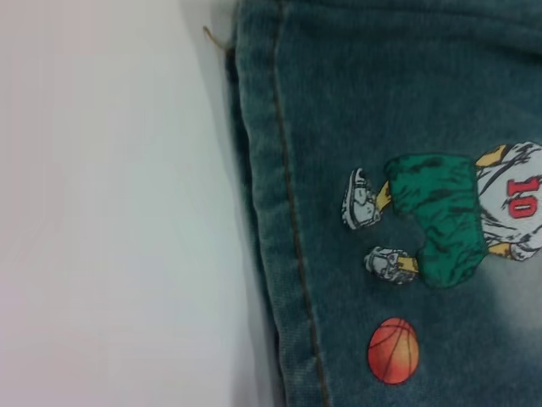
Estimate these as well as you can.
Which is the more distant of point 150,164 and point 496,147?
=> Point 496,147, by depth.
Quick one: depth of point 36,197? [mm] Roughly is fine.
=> Maybe 160 millimetres.
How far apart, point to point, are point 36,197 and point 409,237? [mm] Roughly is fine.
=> ~151 millimetres
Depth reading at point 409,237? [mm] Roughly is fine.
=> It's about 228 millimetres away.
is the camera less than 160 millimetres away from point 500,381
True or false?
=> False.
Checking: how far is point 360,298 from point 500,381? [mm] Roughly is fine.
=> 98 millimetres
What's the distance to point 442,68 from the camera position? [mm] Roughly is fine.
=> I'd estimate 242 millimetres.
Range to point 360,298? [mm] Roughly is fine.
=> I'd say 216 millimetres.
